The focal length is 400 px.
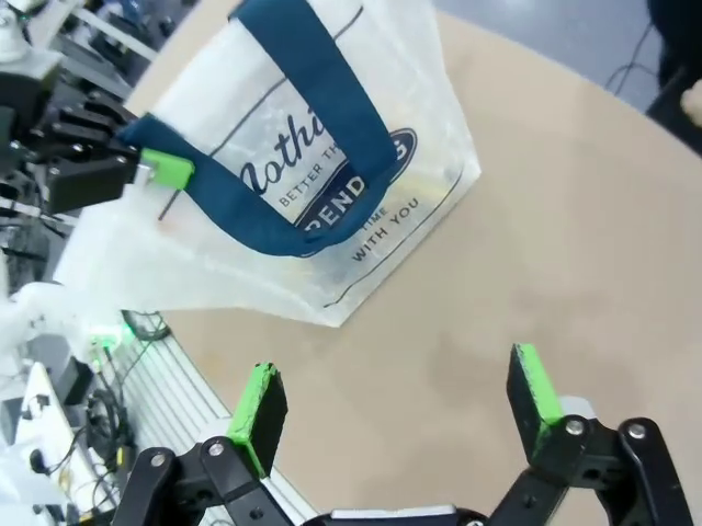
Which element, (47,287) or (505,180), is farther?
(47,287)

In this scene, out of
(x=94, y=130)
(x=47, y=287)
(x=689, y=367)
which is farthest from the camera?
(x=47, y=287)

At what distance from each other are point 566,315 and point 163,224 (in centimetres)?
34.6

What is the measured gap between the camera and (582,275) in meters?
0.34

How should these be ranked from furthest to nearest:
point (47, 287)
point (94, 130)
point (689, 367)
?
point (47, 287)
point (689, 367)
point (94, 130)

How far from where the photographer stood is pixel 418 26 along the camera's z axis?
0.23m

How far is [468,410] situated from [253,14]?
1.165ft

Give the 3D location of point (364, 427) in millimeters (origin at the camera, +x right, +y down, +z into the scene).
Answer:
(8, 157, 376)

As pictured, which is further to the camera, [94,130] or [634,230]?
[634,230]

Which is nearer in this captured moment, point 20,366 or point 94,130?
point 94,130

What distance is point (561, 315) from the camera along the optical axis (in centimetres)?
33.5

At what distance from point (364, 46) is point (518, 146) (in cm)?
22.8

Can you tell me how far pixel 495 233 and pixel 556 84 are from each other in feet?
0.64

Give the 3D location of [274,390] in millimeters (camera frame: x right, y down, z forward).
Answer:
(-29, 42, 133)

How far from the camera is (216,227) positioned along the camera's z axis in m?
0.27

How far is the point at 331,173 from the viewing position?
10.90 inches

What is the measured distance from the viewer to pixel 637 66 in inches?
40.14

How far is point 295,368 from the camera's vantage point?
1.365 feet

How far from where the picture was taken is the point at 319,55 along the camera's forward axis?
214 millimetres

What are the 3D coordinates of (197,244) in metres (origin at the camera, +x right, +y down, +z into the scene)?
(-0.116, -0.019, 0.275)

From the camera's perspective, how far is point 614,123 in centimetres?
34.9

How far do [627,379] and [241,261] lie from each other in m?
0.35

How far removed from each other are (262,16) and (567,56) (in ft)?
4.53
